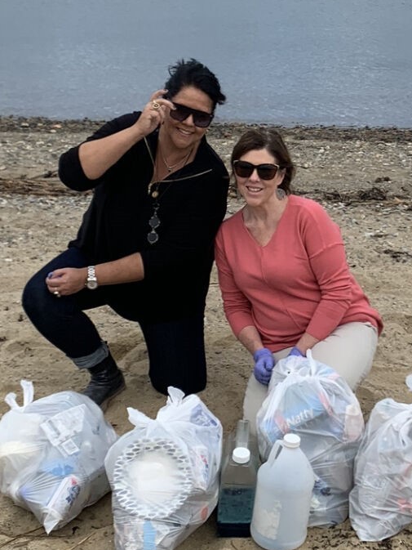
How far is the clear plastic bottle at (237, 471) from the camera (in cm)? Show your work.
Edge pixels: (245, 421), (231, 537)
Actual size ≈ 38.1 cm
Size in pixels = √((245 - 231)² + (537 - 421)²) = 117 px
Focal length ≈ 1010 px
Depth = focal length × actual size / size in pixels = 1010 × 38.1 / 117 = 328.9 cm
